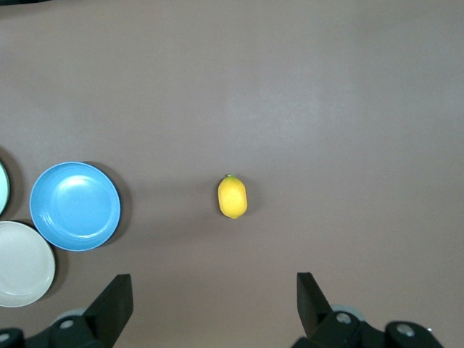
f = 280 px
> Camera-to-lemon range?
567 mm.
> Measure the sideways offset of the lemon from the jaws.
Right by 8 mm.
